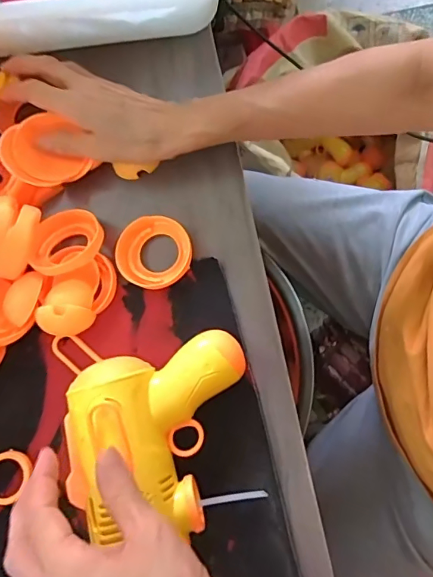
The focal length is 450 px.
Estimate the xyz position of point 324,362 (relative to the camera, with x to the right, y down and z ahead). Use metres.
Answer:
(0.142, 0.083, 0.551)

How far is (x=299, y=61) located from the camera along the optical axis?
2.264 feet

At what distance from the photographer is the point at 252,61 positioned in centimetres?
65.2

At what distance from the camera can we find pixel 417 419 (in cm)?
35.4

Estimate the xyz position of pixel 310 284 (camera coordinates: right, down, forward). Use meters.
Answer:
(0.122, -0.012, 0.536)

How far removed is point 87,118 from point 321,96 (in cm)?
18.2

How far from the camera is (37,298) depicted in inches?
14.64

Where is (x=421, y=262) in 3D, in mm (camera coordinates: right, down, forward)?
(202, -29, 401)

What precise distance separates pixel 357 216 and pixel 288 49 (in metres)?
0.38

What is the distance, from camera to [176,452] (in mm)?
336

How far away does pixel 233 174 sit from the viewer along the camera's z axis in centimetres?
37.6

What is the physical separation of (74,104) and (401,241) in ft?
1.11

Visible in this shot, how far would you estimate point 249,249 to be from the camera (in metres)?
0.37

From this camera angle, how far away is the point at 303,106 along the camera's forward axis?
1.069 ft

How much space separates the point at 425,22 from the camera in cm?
113.0
